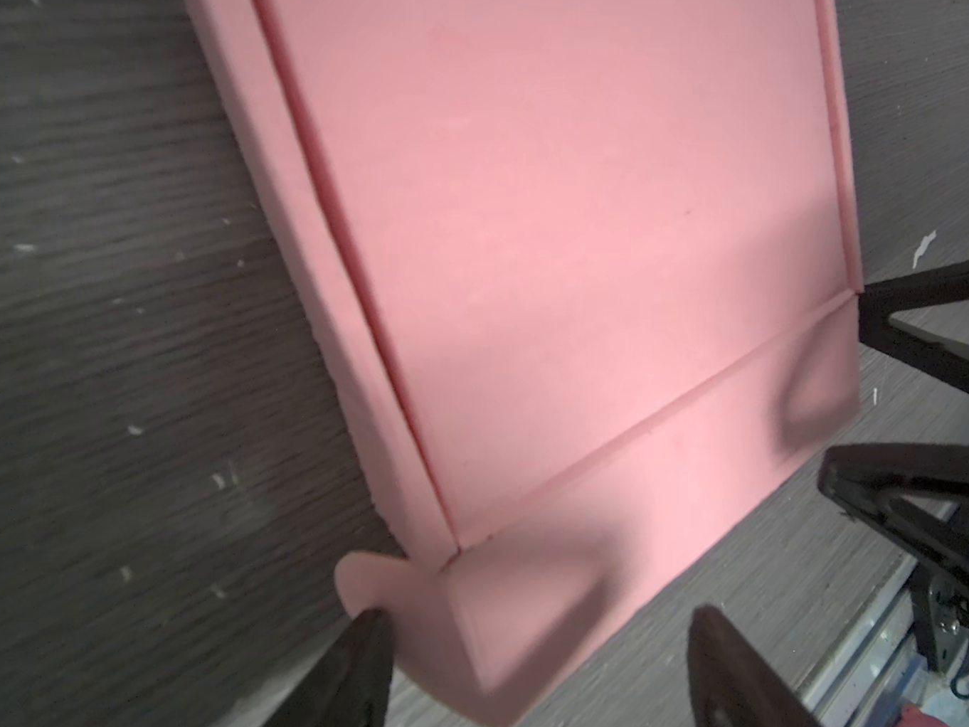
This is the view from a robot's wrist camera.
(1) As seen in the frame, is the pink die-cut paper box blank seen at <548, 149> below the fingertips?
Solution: No
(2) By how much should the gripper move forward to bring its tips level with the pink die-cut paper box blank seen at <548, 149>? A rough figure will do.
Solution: Approx. 0.03 m
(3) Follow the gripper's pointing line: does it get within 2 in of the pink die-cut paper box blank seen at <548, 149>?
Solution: No
